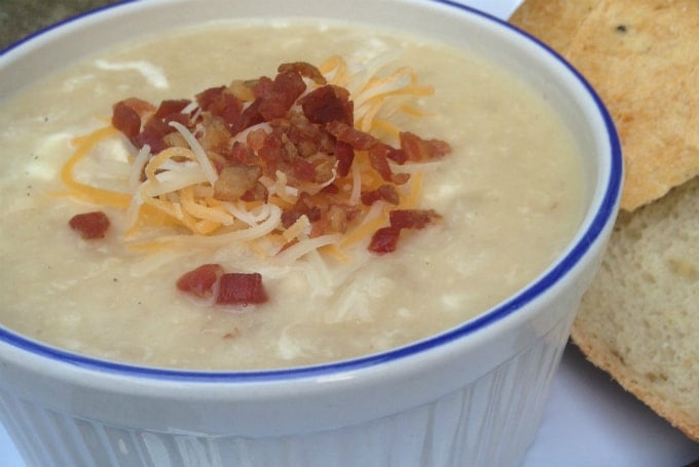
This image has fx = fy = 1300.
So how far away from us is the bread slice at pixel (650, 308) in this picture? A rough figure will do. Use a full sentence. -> The bread slice at pixel (650, 308) has a depth from the camera of 24 cm.
